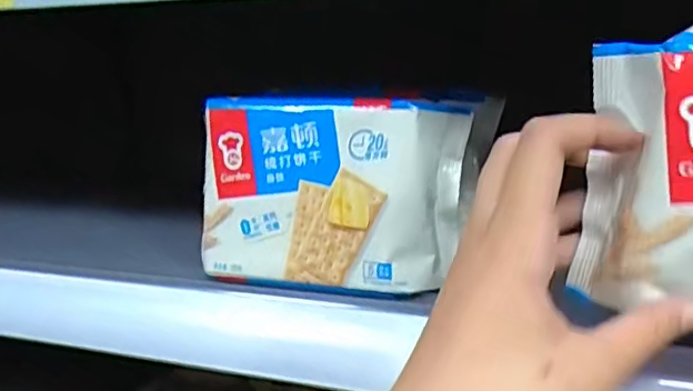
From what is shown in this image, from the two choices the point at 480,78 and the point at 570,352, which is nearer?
the point at 570,352

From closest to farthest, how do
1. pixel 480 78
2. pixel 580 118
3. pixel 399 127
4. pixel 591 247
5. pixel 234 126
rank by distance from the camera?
pixel 580 118 < pixel 591 247 < pixel 399 127 < pixel 234 126 < pixel 480 78

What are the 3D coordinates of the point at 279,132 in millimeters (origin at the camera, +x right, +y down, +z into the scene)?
(-37, -35, 364)

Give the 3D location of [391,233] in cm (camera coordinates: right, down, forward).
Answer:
(2.4, 2.0, 34.8)

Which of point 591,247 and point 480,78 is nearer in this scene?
point 591,247

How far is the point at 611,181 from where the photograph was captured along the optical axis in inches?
10.14

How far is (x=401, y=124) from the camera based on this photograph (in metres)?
0.341

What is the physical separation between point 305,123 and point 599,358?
200 mm

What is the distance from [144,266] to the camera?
666 mm

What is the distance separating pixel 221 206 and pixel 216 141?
0.037 metres

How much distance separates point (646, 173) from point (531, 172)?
46 millimetres

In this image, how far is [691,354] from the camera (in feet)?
0.975

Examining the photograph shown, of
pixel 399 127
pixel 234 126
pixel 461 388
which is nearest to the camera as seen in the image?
pixel 461 388

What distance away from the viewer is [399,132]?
341 millimetres

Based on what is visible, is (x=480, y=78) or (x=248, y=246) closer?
(x=248, y=246)

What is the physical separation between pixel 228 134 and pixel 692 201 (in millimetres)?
242

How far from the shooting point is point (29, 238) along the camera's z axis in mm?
556

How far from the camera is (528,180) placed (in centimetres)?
22.0

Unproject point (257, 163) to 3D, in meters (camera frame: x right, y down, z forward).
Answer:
(-0.050, -0.018, 0.372)

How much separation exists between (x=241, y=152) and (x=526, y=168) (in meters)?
0.196

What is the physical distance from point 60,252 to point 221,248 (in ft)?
0.894

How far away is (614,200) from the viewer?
0.845 ft

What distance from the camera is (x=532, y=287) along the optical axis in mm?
214
